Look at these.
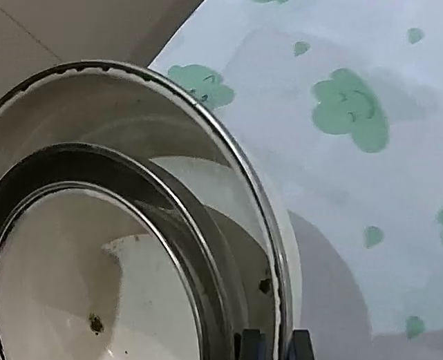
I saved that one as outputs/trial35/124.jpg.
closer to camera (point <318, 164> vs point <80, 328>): point <80, 328>
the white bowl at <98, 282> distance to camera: 0.174 m
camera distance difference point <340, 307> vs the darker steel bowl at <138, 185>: 0.100 m
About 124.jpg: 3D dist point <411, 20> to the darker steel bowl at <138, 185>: 0.253 m
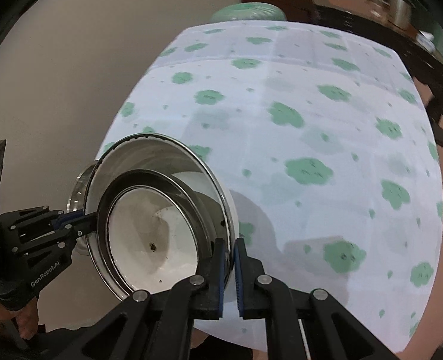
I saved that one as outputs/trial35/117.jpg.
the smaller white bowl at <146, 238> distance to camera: 0.168 m
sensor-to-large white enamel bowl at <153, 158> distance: 0.155 m
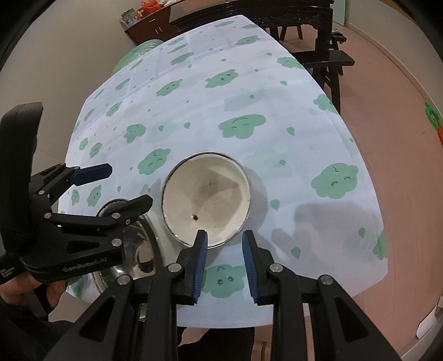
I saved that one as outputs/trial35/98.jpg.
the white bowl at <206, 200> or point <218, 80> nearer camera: the white bowl at <206, 200>
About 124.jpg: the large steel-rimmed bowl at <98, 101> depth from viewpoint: 0.148 m
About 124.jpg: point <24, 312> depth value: 0.163 m
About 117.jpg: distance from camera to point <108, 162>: 0.154 m
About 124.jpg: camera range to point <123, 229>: 0.170 m
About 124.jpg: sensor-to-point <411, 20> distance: 0.281 m
